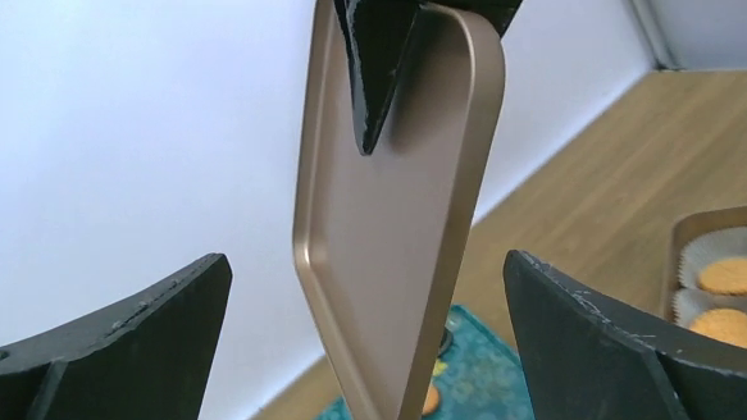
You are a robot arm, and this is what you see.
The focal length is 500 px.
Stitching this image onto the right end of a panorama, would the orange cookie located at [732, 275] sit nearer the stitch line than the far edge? No
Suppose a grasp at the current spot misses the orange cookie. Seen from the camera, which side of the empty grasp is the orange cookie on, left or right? Right
